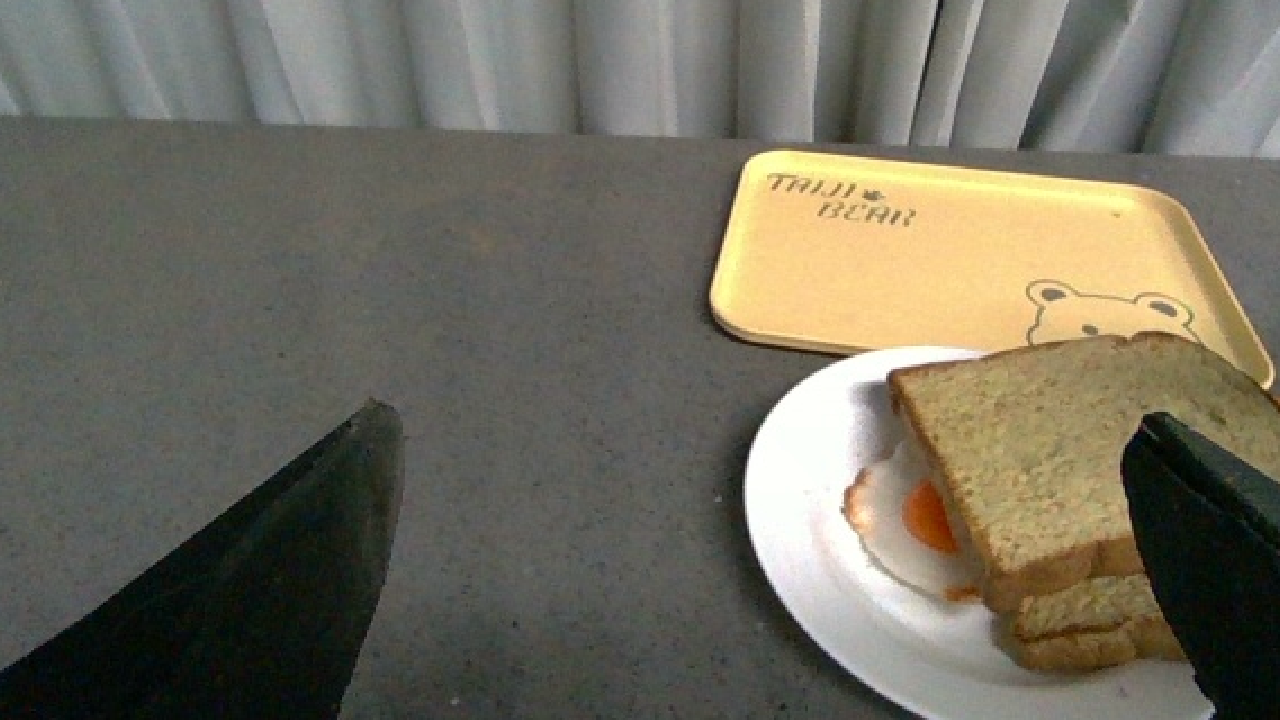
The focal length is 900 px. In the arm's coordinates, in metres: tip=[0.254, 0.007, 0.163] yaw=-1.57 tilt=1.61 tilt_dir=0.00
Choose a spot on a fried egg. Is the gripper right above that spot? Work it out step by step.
Fried egg: pixel (914, 516)
Going straight down, the gripper lands: below the image
Gap right in the image ≈ 0.101 m
Gap up in the image ≈ 0.207 m
Image right, in the arm's axes = (cos(yaw), sin(yaw)) = (cos(-1.57), sin(-1.57)) = (0.001, -1.000)
Image up, in the arm's axes = (-sin(yaw), cos(yaw)) = (1.000, 0.001)
Move = gap right · image right + gap up · image up = 0.101 · (0.001, -1.000) + 0.207 · (1.000, 0.001) = (0.207, -0.101) m
New position = tip + move = (0.254, 0.007) + (0.207, -0.101) = (0.461, -0.094) m
Length of the move = √(0.207² + (-0.101)²) = 0.230 m
Lined up (within 0.02 m)? 0.230 ≥ 0.02, so no
